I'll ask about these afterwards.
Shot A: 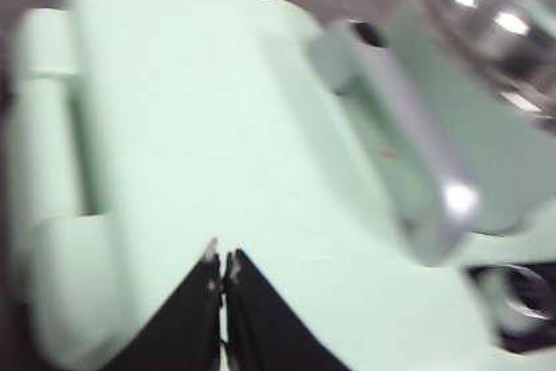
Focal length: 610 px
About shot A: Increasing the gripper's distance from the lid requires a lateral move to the left.
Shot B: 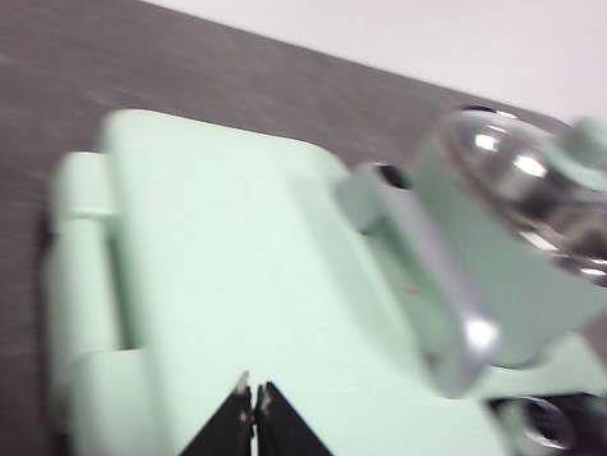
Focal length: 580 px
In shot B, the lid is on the right.
